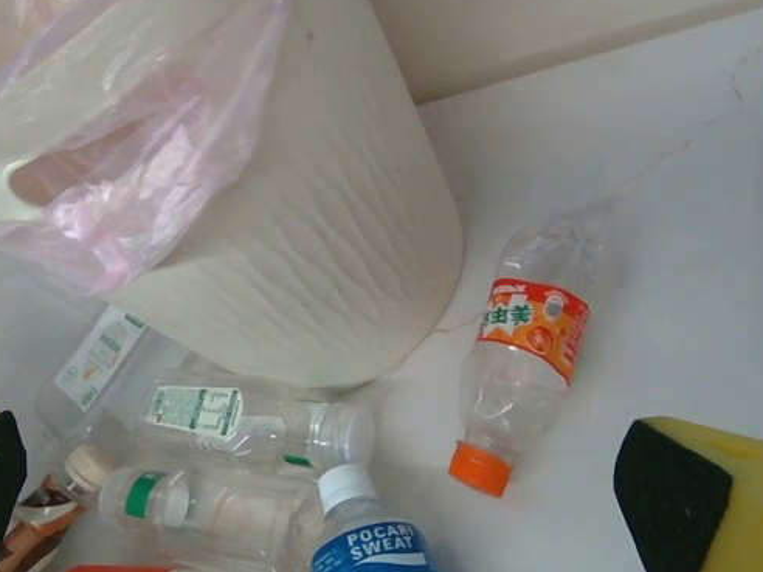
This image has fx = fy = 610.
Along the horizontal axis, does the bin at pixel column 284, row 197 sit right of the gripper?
No
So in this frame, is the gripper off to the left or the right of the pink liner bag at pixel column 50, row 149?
Right
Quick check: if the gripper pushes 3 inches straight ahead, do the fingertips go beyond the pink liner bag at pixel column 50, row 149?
No
